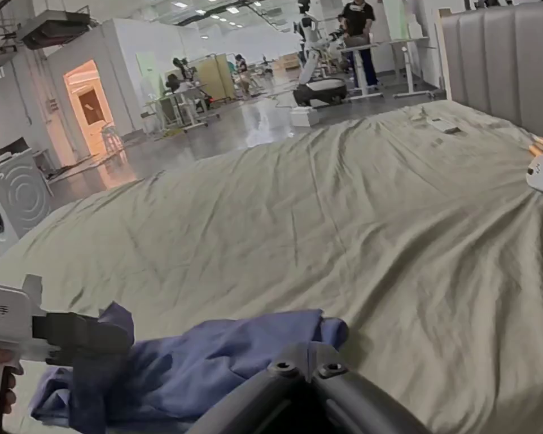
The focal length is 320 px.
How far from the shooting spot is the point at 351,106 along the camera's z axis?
3764 mm

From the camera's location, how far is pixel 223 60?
673.3 cm

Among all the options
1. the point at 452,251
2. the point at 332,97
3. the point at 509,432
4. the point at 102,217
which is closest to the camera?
the point at 509,432

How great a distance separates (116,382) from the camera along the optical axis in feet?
1.090

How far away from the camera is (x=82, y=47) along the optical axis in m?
6.132

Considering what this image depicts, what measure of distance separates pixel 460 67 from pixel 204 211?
1005mm

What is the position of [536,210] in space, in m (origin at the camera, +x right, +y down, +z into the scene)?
(0.438, -0.009, 0.409)

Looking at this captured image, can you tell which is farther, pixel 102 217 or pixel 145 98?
pixel 145 98

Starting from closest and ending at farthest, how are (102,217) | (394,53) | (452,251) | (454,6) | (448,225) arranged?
1. (452,251)
2. (448,225)
3. (102,217)
4. (454,6)
5. (394,53)

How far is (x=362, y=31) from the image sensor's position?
12.641ft

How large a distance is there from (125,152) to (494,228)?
21.604 ft

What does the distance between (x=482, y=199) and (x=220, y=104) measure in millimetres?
7240

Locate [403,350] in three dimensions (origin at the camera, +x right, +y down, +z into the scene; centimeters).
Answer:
(14.0, 14.7, 30.9)

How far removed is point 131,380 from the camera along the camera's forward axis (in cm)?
33.6

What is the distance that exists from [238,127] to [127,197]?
359.6 centimetres

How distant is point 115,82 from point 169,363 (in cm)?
784.8

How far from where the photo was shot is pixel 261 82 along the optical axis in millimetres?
6878

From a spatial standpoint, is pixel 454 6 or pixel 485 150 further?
pixel 454 6

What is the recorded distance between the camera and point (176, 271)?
58.7 cm

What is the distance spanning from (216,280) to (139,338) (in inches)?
6.33

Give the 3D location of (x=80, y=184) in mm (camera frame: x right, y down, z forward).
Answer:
(-3243, -517, 4846)

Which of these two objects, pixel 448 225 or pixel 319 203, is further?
pixel 319 203

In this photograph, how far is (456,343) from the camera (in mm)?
288
